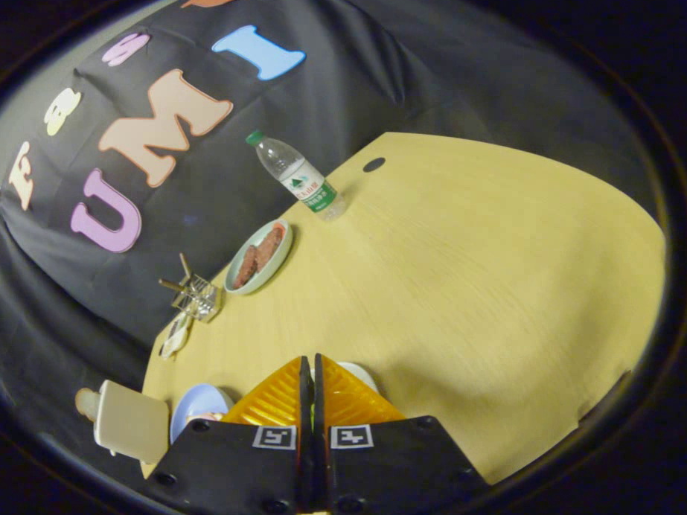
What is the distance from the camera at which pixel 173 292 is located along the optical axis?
29.47 inches

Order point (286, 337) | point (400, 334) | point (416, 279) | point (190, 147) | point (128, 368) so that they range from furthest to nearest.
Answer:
point (128, 368)
point (190, 147)
point (286, 337)
point (416, 279)
point (400, 334)

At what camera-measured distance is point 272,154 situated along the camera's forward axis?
14.24 inches

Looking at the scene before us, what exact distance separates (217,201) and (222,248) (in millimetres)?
190

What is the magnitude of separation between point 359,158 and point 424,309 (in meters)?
0.53

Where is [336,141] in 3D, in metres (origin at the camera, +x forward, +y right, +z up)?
(0.663, -0.011, 0.405)

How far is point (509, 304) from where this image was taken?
0.17 meters

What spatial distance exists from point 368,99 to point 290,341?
76.5 cm

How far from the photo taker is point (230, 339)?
0.40 m

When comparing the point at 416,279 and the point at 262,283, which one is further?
the point at 262,283

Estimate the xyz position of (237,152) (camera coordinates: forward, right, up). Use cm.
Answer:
(60.6, -29.9, 36.0)

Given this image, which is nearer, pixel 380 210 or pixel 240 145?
pixel 380 210

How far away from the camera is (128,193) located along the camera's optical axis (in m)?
0.53

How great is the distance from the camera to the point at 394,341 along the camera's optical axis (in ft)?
0.73

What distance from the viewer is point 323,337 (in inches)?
11.15

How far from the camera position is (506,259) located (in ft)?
0.66

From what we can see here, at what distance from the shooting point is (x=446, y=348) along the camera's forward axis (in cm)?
18.4

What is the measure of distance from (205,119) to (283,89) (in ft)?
0.81

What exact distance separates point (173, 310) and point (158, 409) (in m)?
0.58

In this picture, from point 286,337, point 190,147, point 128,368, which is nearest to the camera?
point 286,337

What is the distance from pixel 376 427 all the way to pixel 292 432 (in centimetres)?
2.9

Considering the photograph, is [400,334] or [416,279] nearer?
[400,334]

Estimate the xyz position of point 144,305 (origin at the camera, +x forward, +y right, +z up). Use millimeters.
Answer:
(715, -786, -214)
